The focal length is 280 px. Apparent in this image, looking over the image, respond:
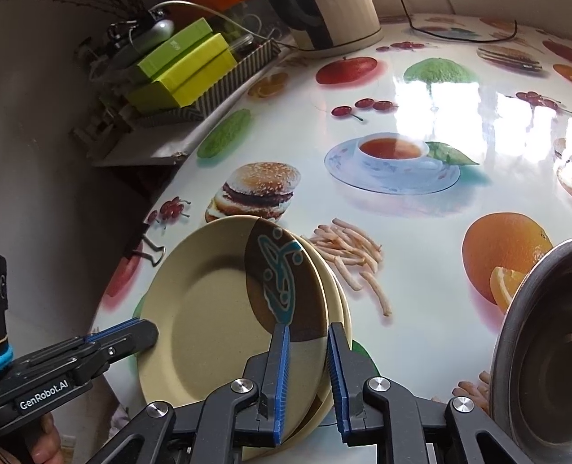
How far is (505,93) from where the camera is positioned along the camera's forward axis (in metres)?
0.18

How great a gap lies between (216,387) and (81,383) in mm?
80

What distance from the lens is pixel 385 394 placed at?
0.216 feet

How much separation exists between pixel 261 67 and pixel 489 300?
505 mm

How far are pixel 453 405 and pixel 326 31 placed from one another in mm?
429

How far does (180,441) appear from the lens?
57 mm

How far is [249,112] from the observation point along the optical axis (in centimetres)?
33.9

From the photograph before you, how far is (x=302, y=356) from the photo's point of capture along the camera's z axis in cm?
11.2

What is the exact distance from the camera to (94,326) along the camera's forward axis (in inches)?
10.43

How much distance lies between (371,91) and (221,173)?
184mm

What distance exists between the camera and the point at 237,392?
7.2 cm

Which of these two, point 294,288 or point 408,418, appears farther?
point 294,288

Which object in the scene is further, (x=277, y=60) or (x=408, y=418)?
(x=277, y=60)

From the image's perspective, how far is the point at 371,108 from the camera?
0.793ft

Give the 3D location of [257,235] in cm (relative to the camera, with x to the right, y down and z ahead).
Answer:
(-1.6, 0.2, 15.6)

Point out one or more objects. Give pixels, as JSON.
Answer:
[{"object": "cream kettle", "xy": [330, 0]}]

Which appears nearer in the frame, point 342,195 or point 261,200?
point 342,195

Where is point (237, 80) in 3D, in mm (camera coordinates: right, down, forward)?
(-87, -265, 425)
